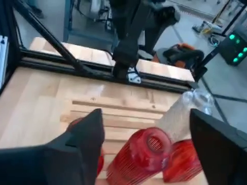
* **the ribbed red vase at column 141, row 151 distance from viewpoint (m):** 0.184
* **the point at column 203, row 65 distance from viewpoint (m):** 1.660
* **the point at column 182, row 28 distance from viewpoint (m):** 3.438
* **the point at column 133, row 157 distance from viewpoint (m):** 0.194
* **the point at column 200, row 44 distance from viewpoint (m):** 3.179
